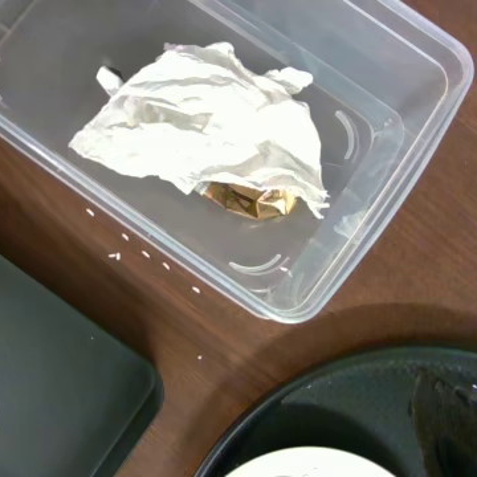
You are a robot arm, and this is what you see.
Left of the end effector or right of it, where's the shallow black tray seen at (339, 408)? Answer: Right
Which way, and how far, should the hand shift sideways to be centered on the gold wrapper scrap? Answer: 34 mm right
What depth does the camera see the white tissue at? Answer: ~292 mm
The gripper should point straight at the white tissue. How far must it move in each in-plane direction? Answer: 4 mm left and 14 mm up
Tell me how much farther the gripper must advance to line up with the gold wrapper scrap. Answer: ~209 mm
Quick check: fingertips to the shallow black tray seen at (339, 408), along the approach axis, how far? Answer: ~155 mm
